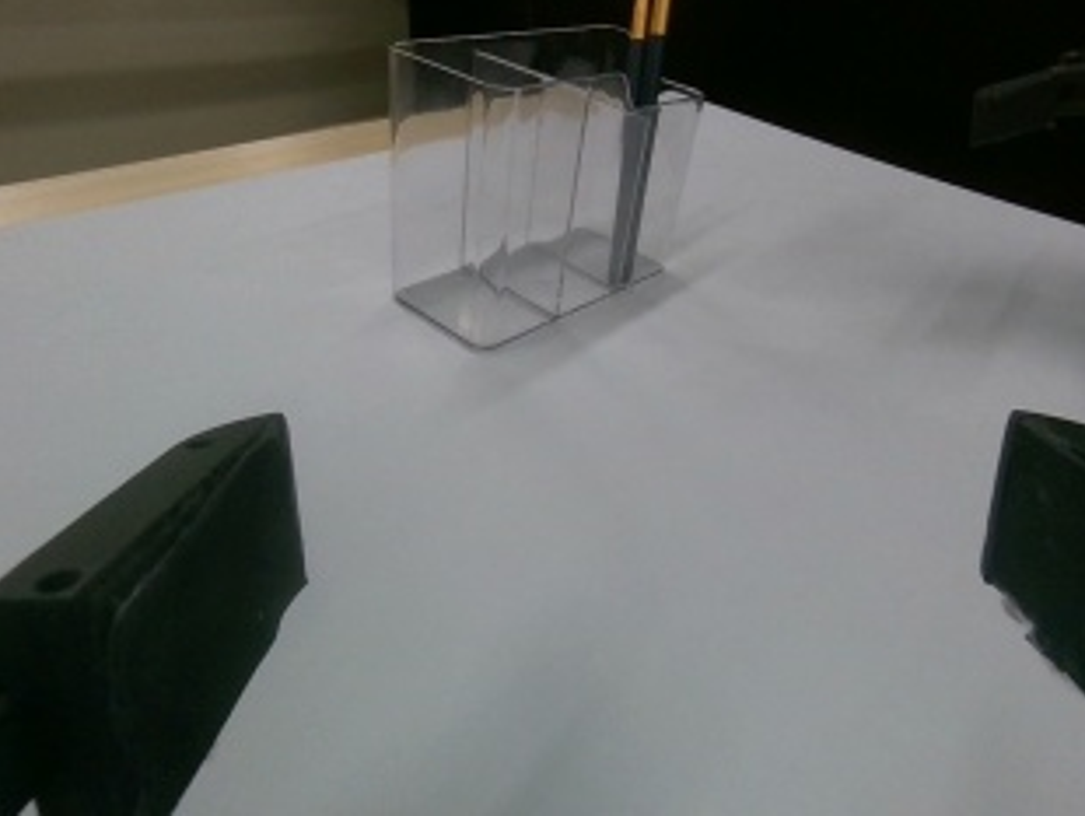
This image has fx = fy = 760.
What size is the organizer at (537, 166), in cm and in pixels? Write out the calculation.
Real span ≈ 12.5 cm
Edge pixels: (547, 33), (547, 320)
Span in the image = 320 - 33 = 287 px
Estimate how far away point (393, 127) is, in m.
0.281
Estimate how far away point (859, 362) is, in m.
0.328
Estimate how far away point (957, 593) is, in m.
0.227
